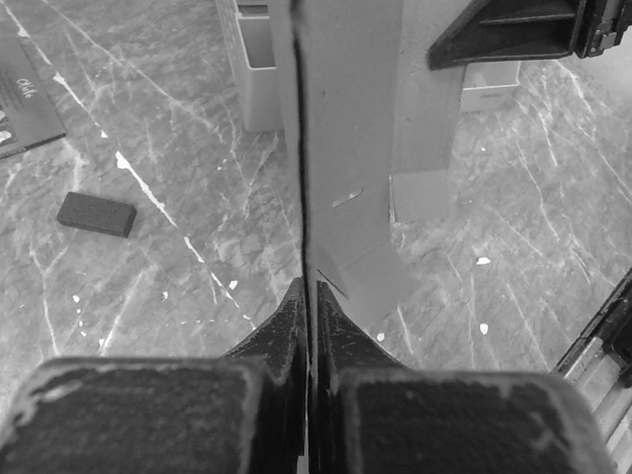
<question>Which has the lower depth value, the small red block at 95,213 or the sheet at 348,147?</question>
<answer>sheet</answer>
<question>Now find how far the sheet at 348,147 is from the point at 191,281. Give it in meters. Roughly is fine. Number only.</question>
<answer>0.19</answer>
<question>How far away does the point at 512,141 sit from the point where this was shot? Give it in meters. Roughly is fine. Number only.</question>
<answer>0.49</answer>
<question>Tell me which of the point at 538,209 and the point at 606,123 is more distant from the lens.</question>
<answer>point at 606,123</answer>
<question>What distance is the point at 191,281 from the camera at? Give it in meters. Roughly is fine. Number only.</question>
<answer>0.35</answer>
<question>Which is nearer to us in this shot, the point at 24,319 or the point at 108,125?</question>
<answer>point at 24,319</answer>
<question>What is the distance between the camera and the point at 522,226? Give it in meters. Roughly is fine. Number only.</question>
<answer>0.44</answer>
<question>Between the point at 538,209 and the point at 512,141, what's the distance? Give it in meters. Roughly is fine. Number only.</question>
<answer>0.09</answer>
